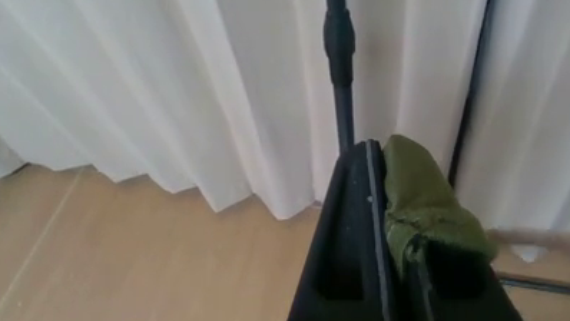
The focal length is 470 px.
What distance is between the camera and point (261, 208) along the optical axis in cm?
136.4

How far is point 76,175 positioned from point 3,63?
527mm

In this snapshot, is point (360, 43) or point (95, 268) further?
point (95, 268)

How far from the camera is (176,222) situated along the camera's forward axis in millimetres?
1394

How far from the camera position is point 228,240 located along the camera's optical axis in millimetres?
1331

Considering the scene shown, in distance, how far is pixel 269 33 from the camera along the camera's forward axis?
0.772 metres

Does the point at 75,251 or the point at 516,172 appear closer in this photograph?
the point at 516,172

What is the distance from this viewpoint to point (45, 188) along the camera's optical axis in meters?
1.563

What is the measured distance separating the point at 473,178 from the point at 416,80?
259 millimetres

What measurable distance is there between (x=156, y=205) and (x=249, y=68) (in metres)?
0.759

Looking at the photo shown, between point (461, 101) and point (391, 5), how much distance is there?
19.1 cm

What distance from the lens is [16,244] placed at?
1.473 m

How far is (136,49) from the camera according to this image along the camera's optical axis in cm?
87.4

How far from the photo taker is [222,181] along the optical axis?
4.141 feet

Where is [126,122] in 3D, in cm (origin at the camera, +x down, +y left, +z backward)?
(-8.8, 35.9, -114.4)

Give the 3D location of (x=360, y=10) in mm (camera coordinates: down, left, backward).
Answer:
(-221, -113, -687)

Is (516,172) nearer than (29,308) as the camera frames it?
Yes

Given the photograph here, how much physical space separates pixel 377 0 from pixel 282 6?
148 mm

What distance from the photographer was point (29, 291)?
137.8 cm

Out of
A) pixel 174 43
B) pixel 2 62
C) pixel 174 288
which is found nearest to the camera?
pixel 174 43

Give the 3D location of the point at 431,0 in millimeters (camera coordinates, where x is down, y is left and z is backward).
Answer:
(-227, -210, -648)

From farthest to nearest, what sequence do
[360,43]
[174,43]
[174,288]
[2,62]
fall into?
[174,288]
[2,62]
[174,43]
[360,43]

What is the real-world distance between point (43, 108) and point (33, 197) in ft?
1.512
